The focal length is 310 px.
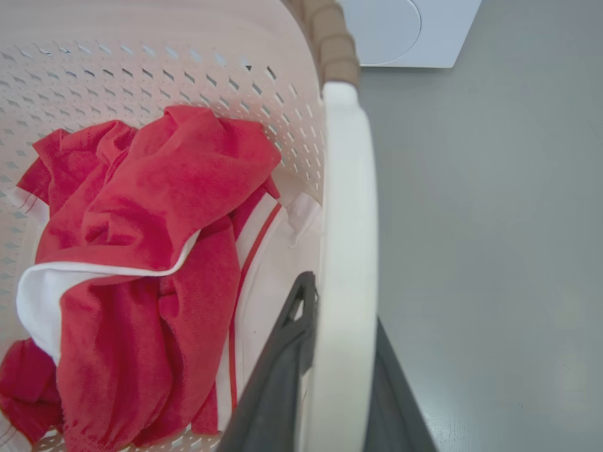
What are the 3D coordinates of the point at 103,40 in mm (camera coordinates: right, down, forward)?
(-85, -80, 136)

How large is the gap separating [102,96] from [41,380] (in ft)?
0.501

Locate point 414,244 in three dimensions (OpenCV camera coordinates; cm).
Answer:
(8.0, 1.3, 21.5)

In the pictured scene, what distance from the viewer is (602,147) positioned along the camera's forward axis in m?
0.191

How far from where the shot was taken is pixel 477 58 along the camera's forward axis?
21.7 centimetres

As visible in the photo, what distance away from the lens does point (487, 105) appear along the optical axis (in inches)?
8.36

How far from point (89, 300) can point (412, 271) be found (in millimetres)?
186

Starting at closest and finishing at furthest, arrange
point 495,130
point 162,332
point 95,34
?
point 95,34, point 162,332, point 495,130

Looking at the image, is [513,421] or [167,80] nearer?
[167,80]

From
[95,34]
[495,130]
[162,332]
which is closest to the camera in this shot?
[95,34]

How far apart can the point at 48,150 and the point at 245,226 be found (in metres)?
0.154

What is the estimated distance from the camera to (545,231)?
19.6 centimetres

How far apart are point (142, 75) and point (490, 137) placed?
217mm

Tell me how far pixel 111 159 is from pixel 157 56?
0.078 m

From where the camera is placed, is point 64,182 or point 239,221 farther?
point 64,182

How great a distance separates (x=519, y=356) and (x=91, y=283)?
249 millimetres

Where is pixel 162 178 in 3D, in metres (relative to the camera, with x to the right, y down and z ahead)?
(-0.063, -0.021, 0.145)

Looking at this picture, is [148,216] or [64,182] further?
[64,182]

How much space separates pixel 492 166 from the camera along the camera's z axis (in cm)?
20.8

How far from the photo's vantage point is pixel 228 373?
0.560 ft

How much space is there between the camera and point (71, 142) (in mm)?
206

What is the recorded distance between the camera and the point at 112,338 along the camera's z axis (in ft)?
0.485

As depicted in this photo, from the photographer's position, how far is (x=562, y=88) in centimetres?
20.1
